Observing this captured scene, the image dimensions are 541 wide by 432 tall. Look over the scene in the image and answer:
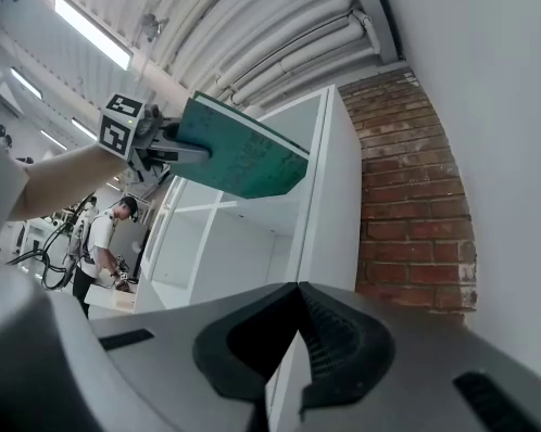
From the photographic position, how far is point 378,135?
0.513 m

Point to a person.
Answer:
[104,243]

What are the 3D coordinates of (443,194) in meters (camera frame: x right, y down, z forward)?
(0.474, -0.052, 0.304)

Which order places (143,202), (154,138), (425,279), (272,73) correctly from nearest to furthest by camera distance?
1. (154,138)
2. (425,279)
3. (272,73)
4. (143,202)

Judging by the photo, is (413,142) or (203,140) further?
(413,142)

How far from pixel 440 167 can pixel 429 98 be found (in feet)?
1.232

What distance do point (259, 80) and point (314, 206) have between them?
3.664ft

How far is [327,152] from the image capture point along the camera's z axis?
0.817 feet

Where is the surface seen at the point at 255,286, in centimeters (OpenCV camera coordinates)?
(-4.8, 21.5, 49.4)

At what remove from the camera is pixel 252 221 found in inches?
18.29

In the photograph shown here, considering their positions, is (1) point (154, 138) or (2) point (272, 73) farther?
(2) point (272, 73)

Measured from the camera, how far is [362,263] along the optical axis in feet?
1.347

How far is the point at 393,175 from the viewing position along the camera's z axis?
0.426 m

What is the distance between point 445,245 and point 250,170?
49.8 centimetres

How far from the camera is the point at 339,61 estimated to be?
0.641 m

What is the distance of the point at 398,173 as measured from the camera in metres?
0.418

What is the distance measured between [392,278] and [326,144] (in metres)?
0.371

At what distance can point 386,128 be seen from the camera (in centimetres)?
49.7
